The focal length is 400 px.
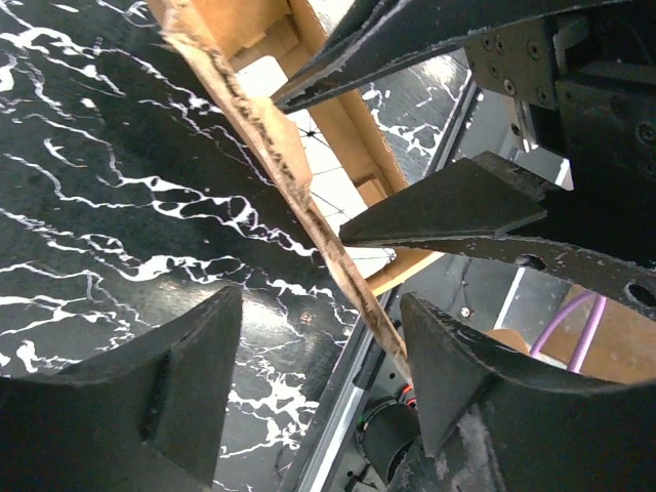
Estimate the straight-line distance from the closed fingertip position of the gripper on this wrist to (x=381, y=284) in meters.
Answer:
0.140

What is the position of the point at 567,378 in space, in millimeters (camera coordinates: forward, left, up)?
(72, -43, -23)

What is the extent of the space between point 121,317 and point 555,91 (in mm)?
303

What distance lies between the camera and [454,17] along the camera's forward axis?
94 mm

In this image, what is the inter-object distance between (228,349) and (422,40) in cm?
10.5

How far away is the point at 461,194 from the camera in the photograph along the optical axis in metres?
0.158

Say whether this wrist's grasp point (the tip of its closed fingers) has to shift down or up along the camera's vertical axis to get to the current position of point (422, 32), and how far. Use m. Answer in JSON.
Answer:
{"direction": "up", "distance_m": 0.074}

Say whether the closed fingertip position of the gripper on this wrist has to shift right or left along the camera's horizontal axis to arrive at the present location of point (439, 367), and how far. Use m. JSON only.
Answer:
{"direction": "right", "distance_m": 0.031}

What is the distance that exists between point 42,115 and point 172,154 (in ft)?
0.276

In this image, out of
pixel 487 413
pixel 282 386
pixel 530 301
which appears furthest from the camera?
pixel 530 301

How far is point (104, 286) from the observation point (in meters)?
0.291

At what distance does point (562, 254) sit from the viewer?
0.124m

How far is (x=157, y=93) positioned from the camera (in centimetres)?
28.4

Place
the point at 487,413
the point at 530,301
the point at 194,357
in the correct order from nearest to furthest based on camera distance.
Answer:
the point at 487,413 → the point at 194,357 → the point at 530,301

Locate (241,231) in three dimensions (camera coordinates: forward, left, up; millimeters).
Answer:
(317, 70, 15)

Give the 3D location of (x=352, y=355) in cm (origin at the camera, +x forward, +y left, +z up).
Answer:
(36.5, -2.1, -9.6)

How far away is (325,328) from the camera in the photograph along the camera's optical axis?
1.155 feet

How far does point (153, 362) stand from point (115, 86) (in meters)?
0.265

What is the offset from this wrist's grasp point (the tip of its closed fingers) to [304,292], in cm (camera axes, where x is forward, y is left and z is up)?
(19.2, 1.9, -1.7)

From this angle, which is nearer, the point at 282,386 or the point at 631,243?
the point at 631,243

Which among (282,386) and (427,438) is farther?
(282,386)

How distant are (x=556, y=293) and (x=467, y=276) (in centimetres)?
11.9

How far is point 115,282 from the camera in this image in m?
0.293

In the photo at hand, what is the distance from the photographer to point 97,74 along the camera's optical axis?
27.1cm

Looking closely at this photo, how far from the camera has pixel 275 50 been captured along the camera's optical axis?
0.955 ft

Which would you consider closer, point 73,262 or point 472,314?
point 73,262

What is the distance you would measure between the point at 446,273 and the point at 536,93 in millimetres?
266
